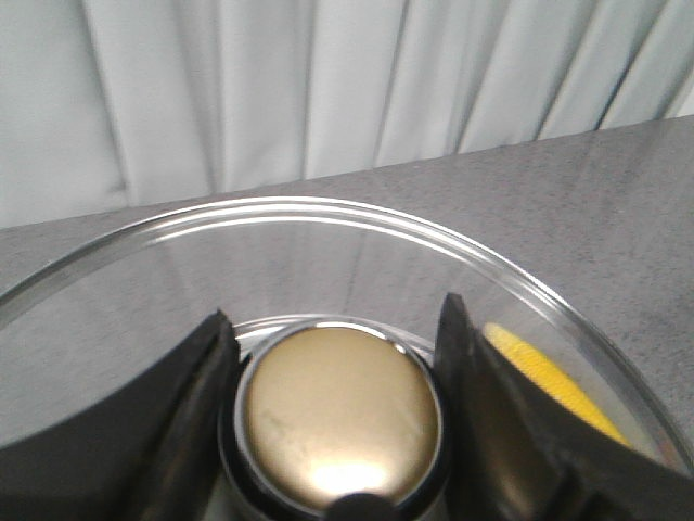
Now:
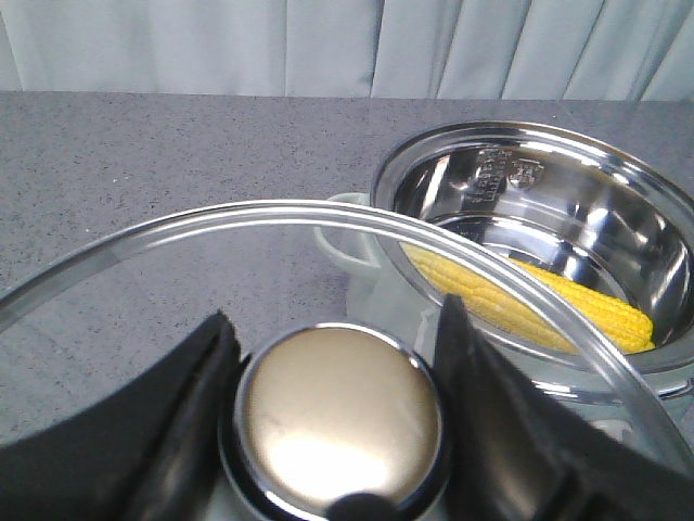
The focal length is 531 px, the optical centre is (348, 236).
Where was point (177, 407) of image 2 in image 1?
on the gripper
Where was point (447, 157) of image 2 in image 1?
hidden
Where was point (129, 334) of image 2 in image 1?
out of view
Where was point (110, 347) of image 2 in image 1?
out of view
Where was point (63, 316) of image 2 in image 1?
out of view
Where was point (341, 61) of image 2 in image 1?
[71, 173]
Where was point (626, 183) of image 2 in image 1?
hidden
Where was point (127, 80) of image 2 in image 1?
out of view
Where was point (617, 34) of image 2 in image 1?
[421, 93]
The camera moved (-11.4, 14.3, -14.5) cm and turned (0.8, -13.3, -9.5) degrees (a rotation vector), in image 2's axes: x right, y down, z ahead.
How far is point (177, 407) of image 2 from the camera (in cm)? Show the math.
Same point in image 1: it moves with the camera, so can't triangulate
Depth by eye ≈ 8.3 cm
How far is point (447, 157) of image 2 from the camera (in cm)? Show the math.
Same point in image 1: hidden, so can't triangulate
Depth by eye ≈ 42.1 cm
